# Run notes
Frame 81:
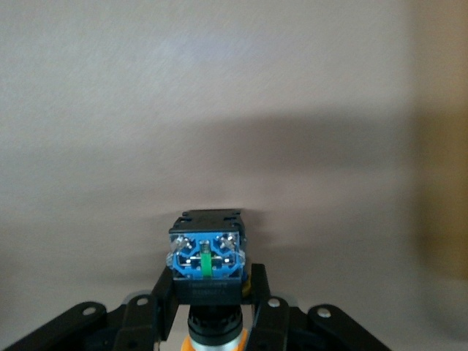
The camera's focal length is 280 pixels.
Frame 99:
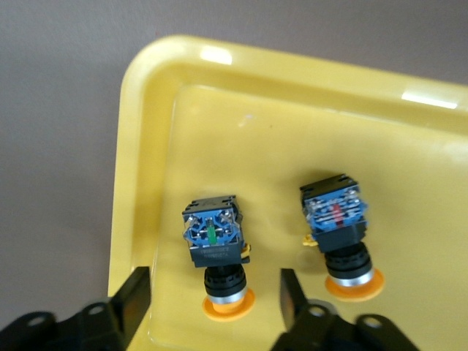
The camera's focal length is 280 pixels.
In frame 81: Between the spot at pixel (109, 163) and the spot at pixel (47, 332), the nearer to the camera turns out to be the spot at pixel (47, 332).
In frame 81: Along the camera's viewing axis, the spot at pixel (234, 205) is 6.2 inches out.
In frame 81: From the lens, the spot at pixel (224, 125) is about 5.8 inches away.
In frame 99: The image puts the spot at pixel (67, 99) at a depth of 7.6 inches.
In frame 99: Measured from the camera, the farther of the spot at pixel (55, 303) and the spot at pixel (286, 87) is the spot at pixel (55, 303).
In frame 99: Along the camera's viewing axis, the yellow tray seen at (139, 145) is 6.7 inches out.
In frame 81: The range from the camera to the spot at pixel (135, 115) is 5.9 inches.
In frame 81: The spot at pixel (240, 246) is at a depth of 5.2 inches.
